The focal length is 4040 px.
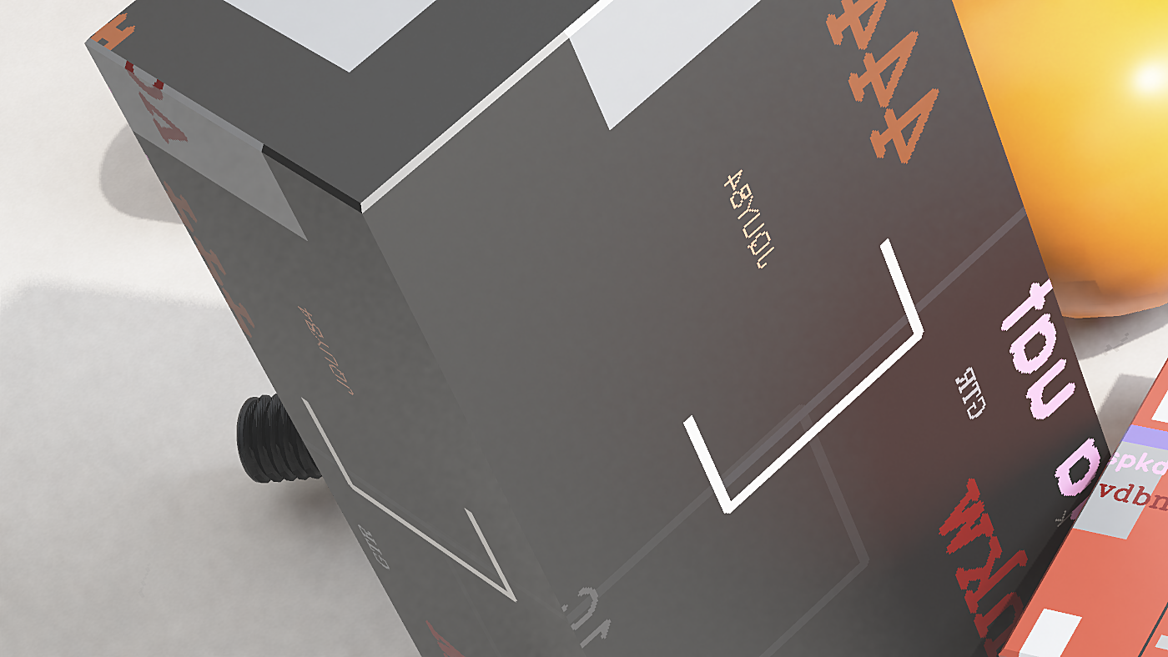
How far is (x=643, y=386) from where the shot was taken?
1.845 feet

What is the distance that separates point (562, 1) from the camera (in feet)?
1.745

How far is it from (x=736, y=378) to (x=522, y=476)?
0.039 meters

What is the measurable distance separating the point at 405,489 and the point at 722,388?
0.051 m

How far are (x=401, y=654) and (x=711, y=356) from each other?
5.50 inches

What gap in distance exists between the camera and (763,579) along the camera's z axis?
23.43 inches

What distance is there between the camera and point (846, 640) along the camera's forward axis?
613 mm

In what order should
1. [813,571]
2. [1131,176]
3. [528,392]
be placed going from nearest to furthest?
[528,392]
[813,571]
[1131,176]

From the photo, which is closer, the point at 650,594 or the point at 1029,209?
the point at 650,594

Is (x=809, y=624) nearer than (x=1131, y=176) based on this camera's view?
Yes

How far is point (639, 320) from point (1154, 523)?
0.344 ft

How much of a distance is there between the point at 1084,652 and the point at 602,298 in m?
0.104

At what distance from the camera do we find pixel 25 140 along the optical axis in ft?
2.704

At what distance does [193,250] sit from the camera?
2.567 feet

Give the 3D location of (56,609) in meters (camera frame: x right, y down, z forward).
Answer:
(-0.095, 0.050, 0.725)

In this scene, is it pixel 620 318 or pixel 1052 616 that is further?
pixel 1052 616

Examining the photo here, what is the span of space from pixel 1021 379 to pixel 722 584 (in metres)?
0.061

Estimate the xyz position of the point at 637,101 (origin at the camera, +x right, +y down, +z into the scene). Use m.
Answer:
(0.007, -0.030, 0.540)

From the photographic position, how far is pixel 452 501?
1.888 ft

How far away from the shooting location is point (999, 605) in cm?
63.4

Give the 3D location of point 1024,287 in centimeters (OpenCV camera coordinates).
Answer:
(6.6, -0.6, 60.7)

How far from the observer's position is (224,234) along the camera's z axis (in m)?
0.573

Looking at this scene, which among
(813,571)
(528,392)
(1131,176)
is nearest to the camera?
(528,392)
